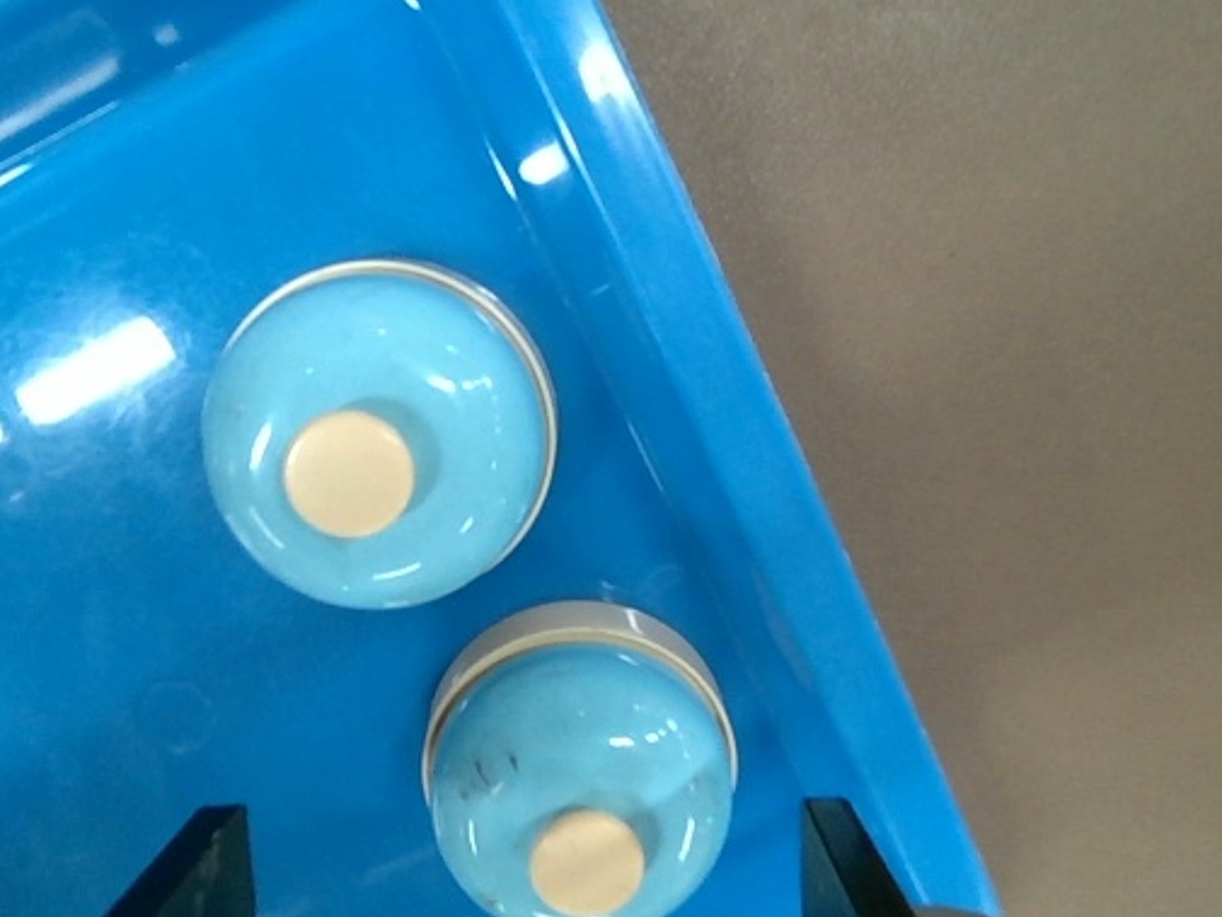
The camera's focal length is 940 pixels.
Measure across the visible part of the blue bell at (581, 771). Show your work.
Actual size ≈ 6.0 cm
Edge pixels: (422, 771), (736, 771)
Size in the image = 736 - 422 = 314 px
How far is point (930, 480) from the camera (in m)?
0.193
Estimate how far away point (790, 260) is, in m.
0.181
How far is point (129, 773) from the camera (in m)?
0.199
